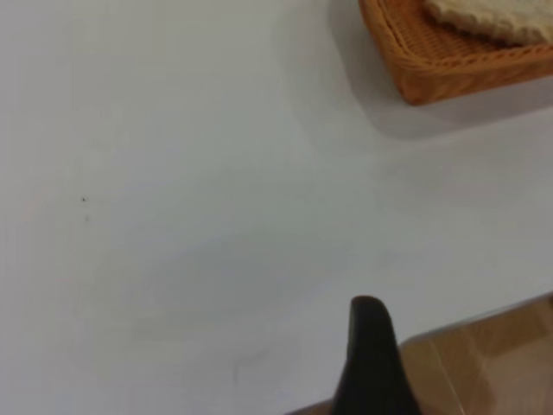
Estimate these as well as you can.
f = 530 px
Input: What's the distance between the spot at pixel (130, 111) and the bread at (493, 16)? Answer in a sentence.
Output: The actual distance between the spot at pixel (130, 111) and the bread at (493, 16) is close to 366 millimetres.
Input: The spot at pixel (247, 263) and the spot at pixel (263, 41): how much farther off is the second one? Answer in a sentence.
Output: The depth of the spot at pixel (263, 41) exceeds that of the spot at pixel (247, 263) by 115 millimetres.
Input: Depth estimate for the bread at (493, 16), please. Answer in a sentence.
Output: The camera is separated from the bread at (493, 16) by 516 millimetres.
Input: Depth reading at the spot at pixel (352, 145)? Answer in a sentence.
Output: The spot at pixel (352, 145) lies at roughly 507 millimetres from the camera.
Input: What's the range from the camera to the spot at pixel (130, 111)? Tell me briefly.
Output: The depth of the spot at pixel (130, 111) is 526 millimetres.
